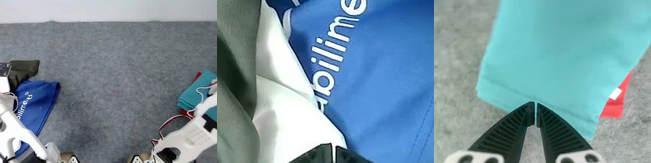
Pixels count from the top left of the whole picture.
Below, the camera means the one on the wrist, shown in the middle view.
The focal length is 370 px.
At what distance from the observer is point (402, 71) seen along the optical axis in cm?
20.6

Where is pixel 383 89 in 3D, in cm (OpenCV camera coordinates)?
(3.3, 0.5, 21.2)

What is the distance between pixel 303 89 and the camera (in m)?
0.215

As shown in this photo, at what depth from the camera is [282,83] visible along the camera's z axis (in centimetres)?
21.3

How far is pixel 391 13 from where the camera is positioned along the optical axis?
198 mm

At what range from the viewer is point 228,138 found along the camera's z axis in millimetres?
192

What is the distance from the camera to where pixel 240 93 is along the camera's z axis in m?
0.194

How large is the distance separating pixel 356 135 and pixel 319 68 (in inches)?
1.79

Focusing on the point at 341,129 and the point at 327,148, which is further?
the point at 341,129

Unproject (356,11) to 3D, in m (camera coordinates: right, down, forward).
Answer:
(0.016, -0.036, 0.194)

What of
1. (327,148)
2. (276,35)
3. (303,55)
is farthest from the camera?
(303,55)

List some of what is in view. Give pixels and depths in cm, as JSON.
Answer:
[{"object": "white shirt", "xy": [282, 115], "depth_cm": 21.4}]

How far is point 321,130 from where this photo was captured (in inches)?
8.47

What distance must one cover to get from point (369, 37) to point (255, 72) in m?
0.065

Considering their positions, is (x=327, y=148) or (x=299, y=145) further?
(x=299, y=145)

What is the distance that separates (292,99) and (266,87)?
0.016 meters

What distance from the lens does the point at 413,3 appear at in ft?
0.636
